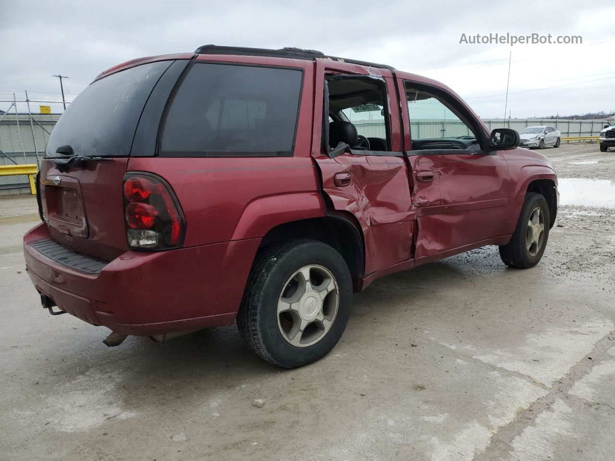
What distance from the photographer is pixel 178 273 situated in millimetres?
2459

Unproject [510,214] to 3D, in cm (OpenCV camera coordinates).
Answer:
(191, -15, 466)

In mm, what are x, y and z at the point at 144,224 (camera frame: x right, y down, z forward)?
(-782, -31, 2379)

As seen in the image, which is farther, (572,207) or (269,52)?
(572,207)

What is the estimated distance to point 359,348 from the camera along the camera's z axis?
3348mm

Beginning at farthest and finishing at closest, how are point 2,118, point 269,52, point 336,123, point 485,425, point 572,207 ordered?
point 2,118
point 572,207
point 336,123
point 269,52
point 485,425

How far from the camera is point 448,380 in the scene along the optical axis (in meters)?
2.86

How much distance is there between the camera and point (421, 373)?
2947mm

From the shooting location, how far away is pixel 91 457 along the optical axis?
2.26 metres

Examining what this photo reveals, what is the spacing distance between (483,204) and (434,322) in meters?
1.20

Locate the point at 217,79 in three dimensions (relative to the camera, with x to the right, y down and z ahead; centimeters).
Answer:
(-49, -82, 271)

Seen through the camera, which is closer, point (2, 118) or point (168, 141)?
point (168, 141)

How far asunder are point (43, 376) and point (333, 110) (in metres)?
3.05

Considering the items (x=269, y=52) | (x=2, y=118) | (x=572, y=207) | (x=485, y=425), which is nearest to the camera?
(x=485, y=425)

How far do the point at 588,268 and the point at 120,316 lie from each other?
4.65m

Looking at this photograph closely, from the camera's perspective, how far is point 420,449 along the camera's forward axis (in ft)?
7.34

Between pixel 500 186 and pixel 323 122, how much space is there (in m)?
2.14

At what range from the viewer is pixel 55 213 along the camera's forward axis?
3.08 metres

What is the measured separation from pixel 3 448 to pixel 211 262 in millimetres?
1305

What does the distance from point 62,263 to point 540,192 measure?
4.65m

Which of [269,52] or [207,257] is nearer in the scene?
[207,257]

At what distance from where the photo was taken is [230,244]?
2.60 metres

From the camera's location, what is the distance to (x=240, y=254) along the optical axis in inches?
104
